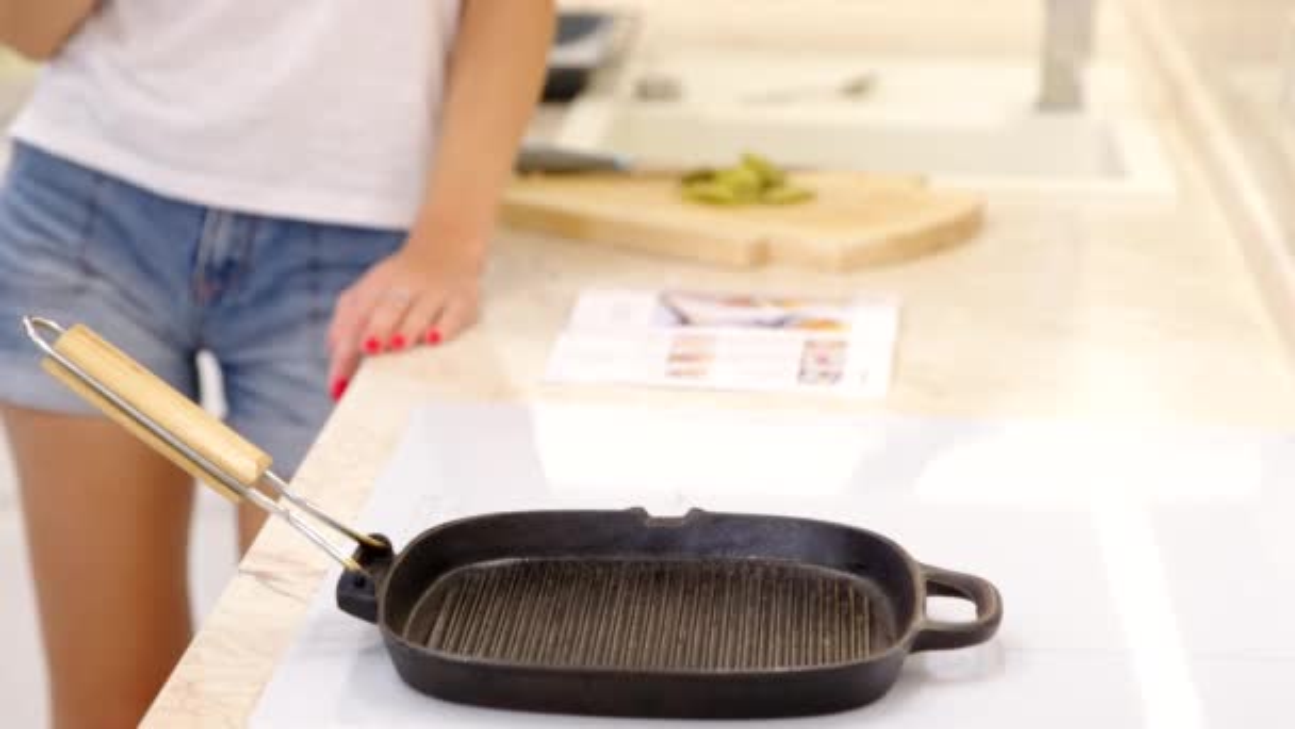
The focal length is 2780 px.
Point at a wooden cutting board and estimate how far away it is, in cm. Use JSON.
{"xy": [755, 229], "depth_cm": 186.8}
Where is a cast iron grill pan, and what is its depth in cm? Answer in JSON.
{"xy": [586, 582], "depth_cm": 135.8}
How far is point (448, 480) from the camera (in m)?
1.496
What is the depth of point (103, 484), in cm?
167.6
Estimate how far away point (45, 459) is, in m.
1.679
